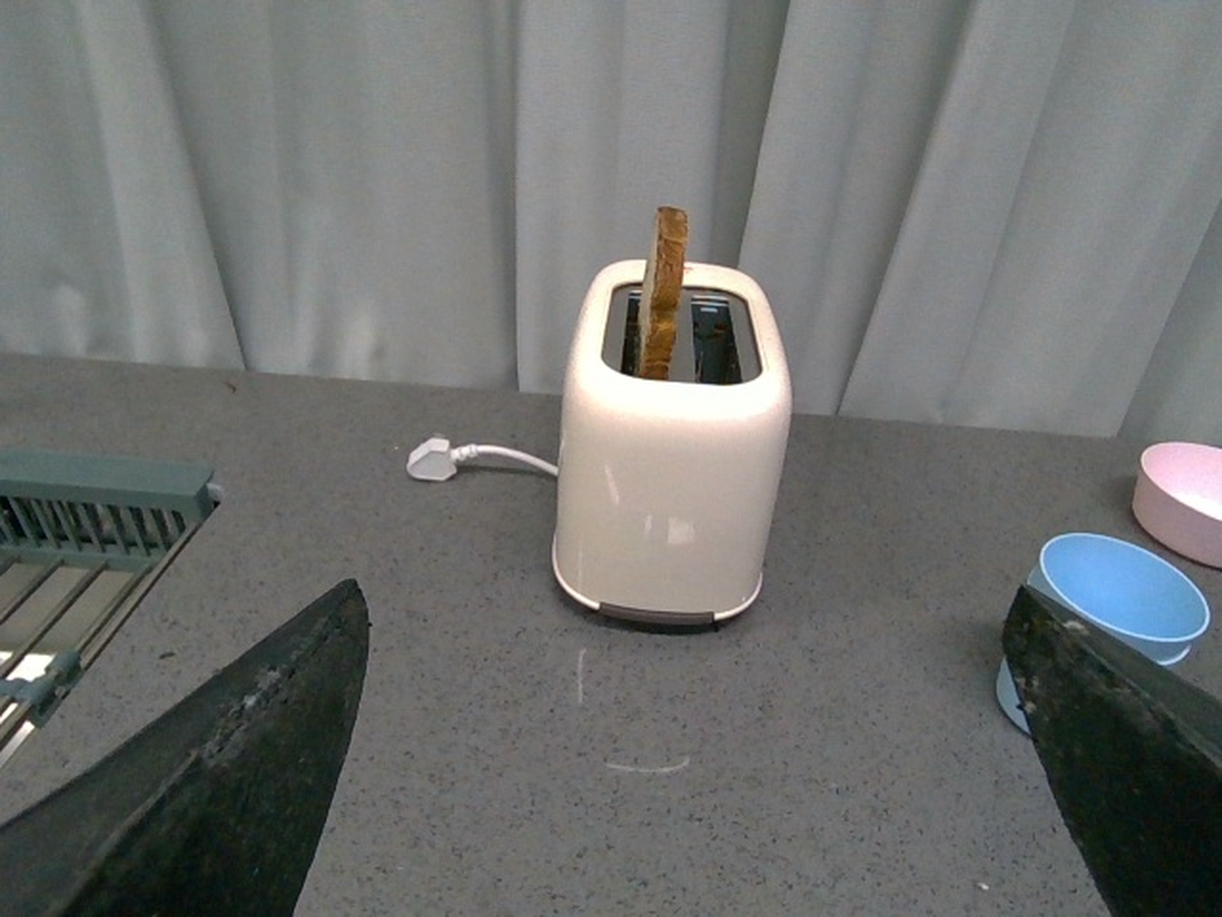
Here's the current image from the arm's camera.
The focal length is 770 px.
**Question:** Edge to edge, how wide is the toaster at (673, 459)? (in m)
**Answer:** Probably around 0.122 m.

**Question:** What does the toaster at (673, 459) measure lengthwise? (in m)
**Answer:** Roughly 0.249 m at its longest.

**Question:** depth from camera for the toaster at (673, 459)
(in m)
**Answer:** 0.405 m, roughly.

